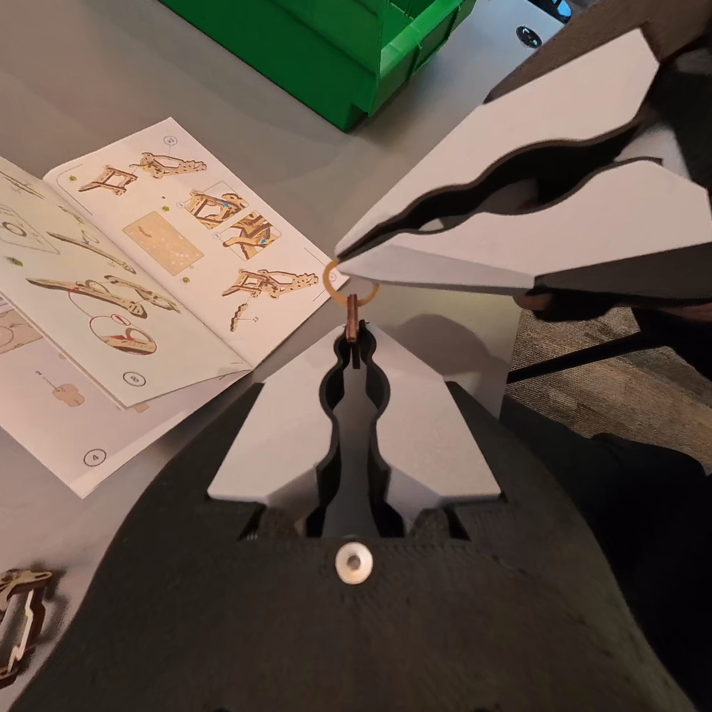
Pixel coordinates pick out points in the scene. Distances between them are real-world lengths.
Straight-line distance, pixel (74, 181) to pixel (398, 246): 20.6 cm.
The camera sees pixel (620, 434) at a depth of 108.4 cm.
The direct distance between pixel (381, 401) and pixel (124, 113) works out to 25.6 cm.
